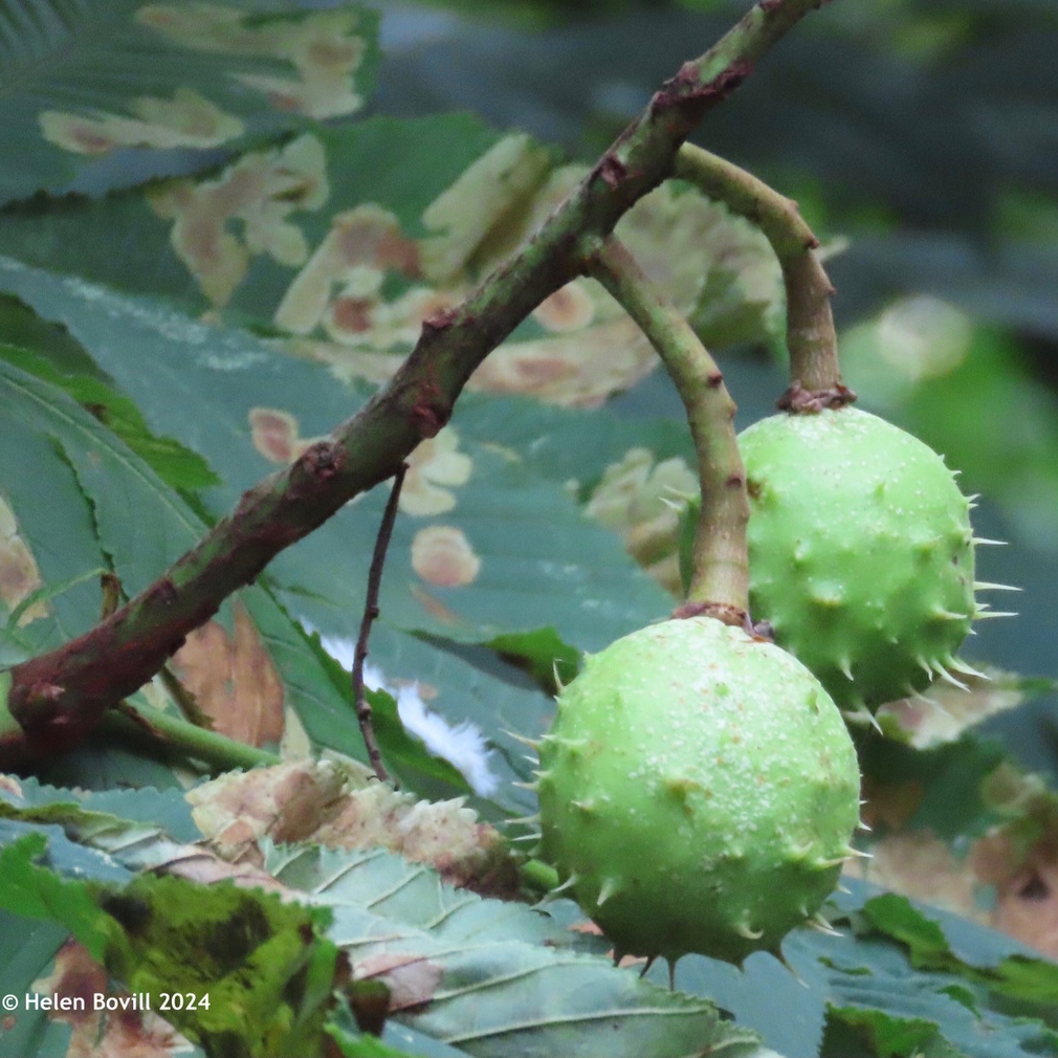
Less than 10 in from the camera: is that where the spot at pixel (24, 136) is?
nope
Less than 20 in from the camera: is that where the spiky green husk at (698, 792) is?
yep
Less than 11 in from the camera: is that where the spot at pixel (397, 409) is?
nope
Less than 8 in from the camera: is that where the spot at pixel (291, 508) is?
nope
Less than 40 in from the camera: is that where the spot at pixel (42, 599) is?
yep
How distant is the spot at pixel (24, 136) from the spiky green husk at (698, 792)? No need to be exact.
10 in
